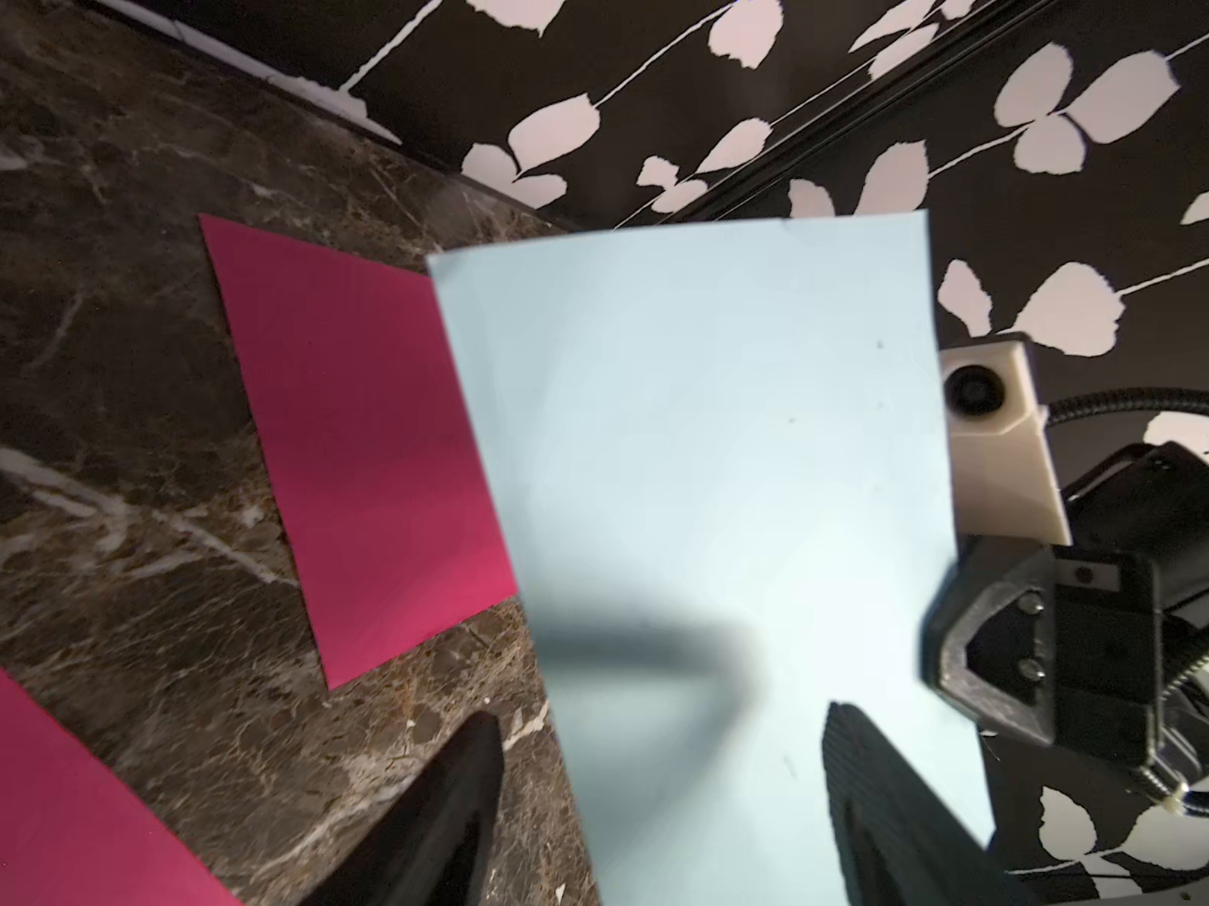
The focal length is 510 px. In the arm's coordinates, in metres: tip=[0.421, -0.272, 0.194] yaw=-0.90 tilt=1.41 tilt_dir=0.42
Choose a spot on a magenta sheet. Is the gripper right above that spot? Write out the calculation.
Magenta sheet: at (52, 835)
Spot straight below the gripper: (639, 731)
Offset right in the image ≈ -0.038 m
Offset up in the image ≈ -0.003 m
Image right, in the arm's axes = (cos(yaw), sin(yaw)) = (cos(-0.90), sin(-0.90)) = (0.622, -0.783)
Image up, in the arm's axes = (-sin(yaw), cos(yaw)) = (0.783, 0.622)
Move = offset right · image right + offset up · image up = -0.038 · (0.622, -0.783) + (-0.003) · (0.783, 0.622) = (-0.026, 0.028) m
Target = tip + move = (0.421, -0.272) + (-0.026, 0.028) = (0.395, -0.244) m
Length of the move = √((-0.026)² + 0.028²) = 0.038 m
Lined up (within 0.02 m)? 0.038 ≥ 0.02, so no
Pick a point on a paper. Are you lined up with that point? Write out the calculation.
Paper: at (375, 469)
Spot straight below the gripper: (639, 731)
Offset right in the image ≈ -0.007 m
Offset up in the image ≈ 0.147 m
Image right, in the arm's axes = (cos(yaw), sin(yaw)) = (cos(-0.90), sin(-0.90)) = (0.622, -0.783)
Image up, in the arm's axes = (-sin(yaw), cos(yaw)) = (0.783, 0.622)
Move = offset right · image right + offset up · image up = -0.007 · (0.622, -0.783) + 0.147 · (0.783, 0.622) = (0.111, 0.097) m
Target = tip + move = (0.421, -0.272) + (0.111, 0.097) = (0.532, -0.175) m
Length of the move = √(0.111² + 0.097²) = 0.147 m
Lined up (within 0.02 m)? 0.147 ≥ 0.02, so no
